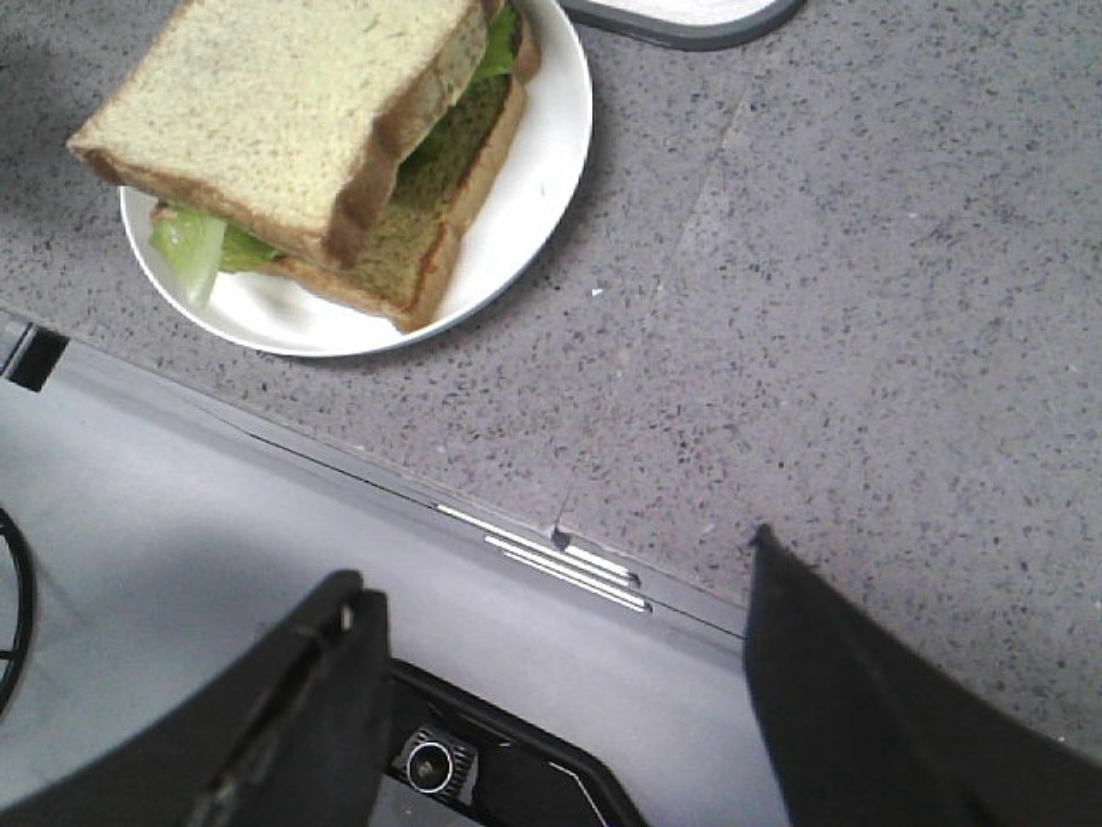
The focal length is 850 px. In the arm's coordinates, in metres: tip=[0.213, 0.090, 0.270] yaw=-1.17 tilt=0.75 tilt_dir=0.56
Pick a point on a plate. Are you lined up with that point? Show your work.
Plate: at (259, 310)
Spot straight below the gripper: (688, 720)
Gap right in the image: about -0.136 m
Gap up in the image: about 0.136 m
Image right, in the arm's axes = (cos(yaw), sin(yaw)) = (cos(-1.17), sin(-1.17)) = (0.390, -0.921)
Image up, in the arm's axes = (-sin(yaw), cos(yaw)) = (0.921, 0.390)
Move = gap right * image right + gap up * image up = -0.136 * (0.390, -0.921) + 0.136 * (0.921, 0.390) = (0.072, 0.178) m
Goal = tip + move = (0.213, 0.090) + (0.072, 0.178) = (0.285, 0.268) m
Length of the move = sqrt(0.072^2 + 0.178^2) = 0.192 m
Lined up (within 0.02 m)? 0.192 >= 0.02, so no
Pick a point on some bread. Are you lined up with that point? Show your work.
Bread: at (272, 116)
Spot straight below the gripper: (688, 720)
Gap right in the image: about -0.102 m
Gap up in the image: about 0.169 m
Image right, in the arm's axes = (cos(yaw), sin(yaw)) = (cos(-1.17), sin(-1.17)) = (0.390, -0.921)
Image up, in the arm's axes = (-sin(yaw), cos(yaw)) = (0.921, 0.390)
Move = gap right * image right + gap up * image up = -0.102 * (0.390, -0.921) + 0.169 * (0.921, 0.390) = (0.116, 0.160) m
Goal = tip + move = (0.213, 0.090) + (0.116, 0.160) = (0.329, 0.250) m
Length of the move = sqrt(0.116^2 + 0.160^2) = 0.198 m
Lined up (within 0.02 m)? 0.198 >= 0.02, so no
